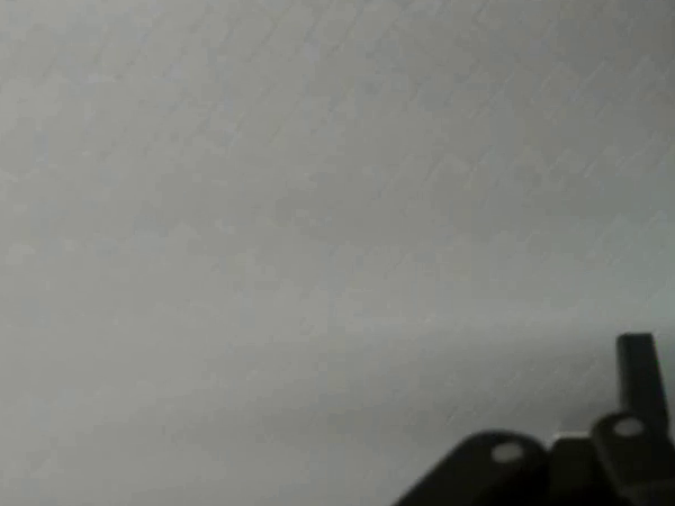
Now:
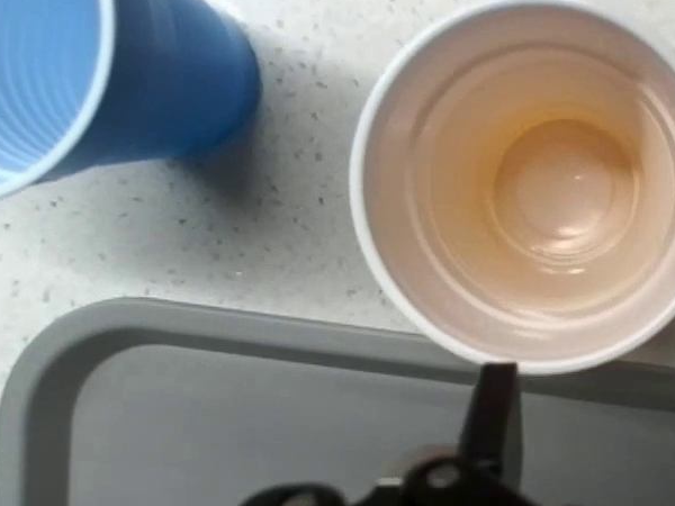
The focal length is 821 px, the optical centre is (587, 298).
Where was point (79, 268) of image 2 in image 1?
out of view
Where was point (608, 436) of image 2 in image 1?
out of view
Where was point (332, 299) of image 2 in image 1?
out of view
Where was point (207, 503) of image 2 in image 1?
out of view
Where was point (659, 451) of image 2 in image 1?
out of view
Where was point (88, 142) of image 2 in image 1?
out of view
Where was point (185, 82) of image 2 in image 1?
out of view
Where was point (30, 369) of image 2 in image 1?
out of view
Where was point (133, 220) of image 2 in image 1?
out of view
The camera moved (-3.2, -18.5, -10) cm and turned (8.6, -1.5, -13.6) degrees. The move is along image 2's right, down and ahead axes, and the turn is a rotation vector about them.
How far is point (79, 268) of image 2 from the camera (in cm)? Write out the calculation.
Same point in image 1: out of view, so can't triangulate
Depth ≈ 32.6 cm
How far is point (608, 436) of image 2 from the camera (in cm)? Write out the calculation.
Same point in image 1: out of view, so can't triangulate
Depth ≈ 32.8 cm
